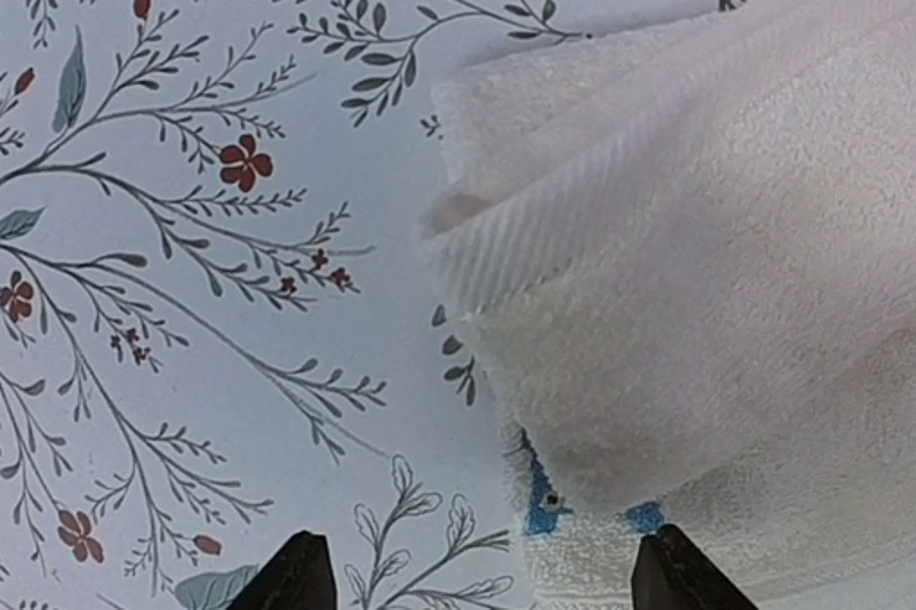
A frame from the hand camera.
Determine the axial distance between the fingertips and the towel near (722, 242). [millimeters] Still 23 millimeters.
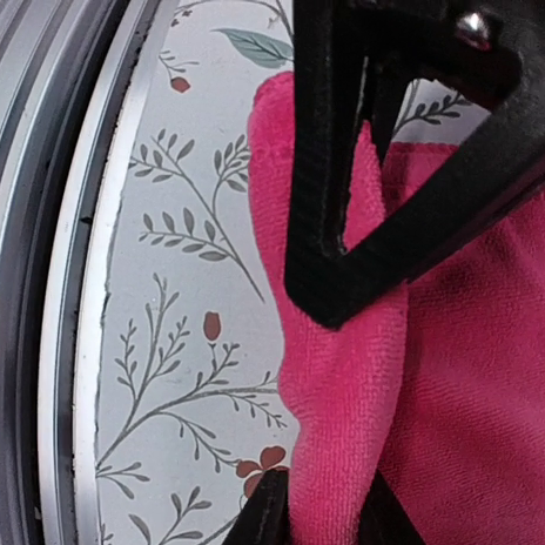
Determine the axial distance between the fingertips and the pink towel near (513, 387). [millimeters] Still 27 millimeters.
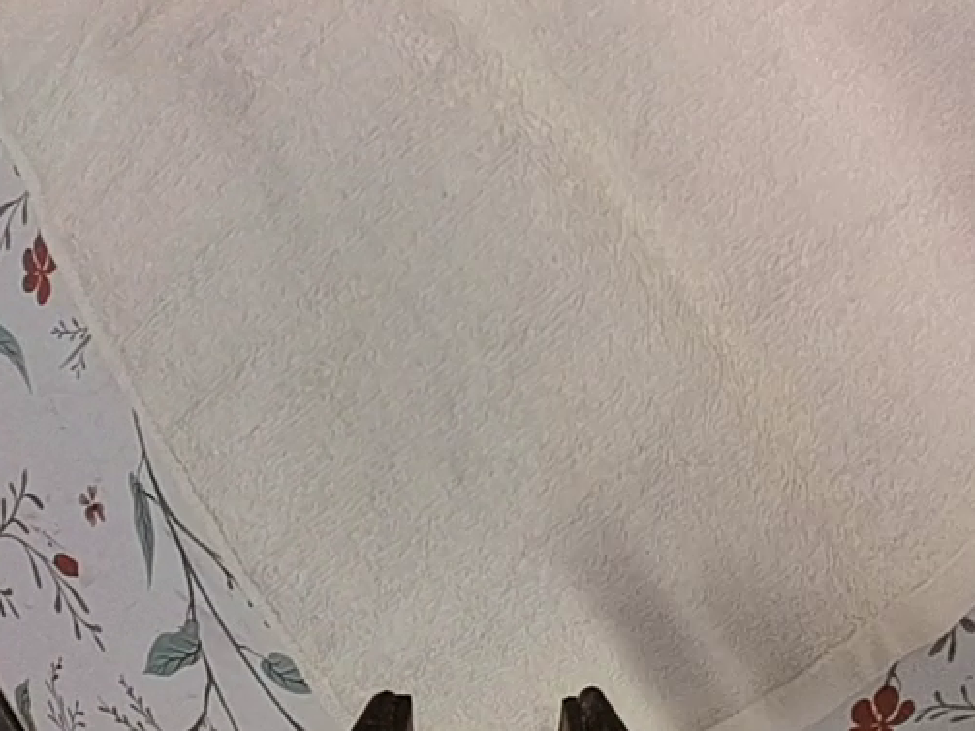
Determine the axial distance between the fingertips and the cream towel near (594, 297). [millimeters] Still 61 millimeters.
